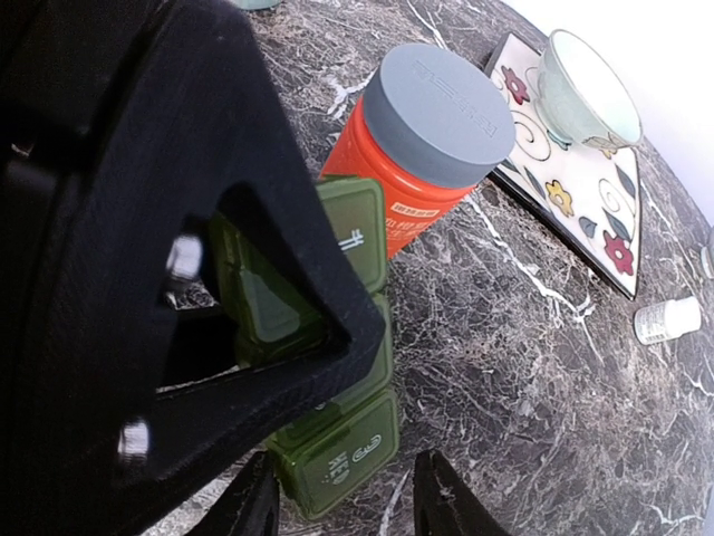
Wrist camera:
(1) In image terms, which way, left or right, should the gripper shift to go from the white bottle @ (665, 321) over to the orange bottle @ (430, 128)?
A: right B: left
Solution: B
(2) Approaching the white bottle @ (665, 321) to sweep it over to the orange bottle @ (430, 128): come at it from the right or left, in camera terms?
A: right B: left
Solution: A
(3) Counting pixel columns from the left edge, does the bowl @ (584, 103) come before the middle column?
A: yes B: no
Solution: B
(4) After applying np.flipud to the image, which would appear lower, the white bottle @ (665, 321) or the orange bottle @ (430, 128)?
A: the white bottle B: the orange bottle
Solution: B
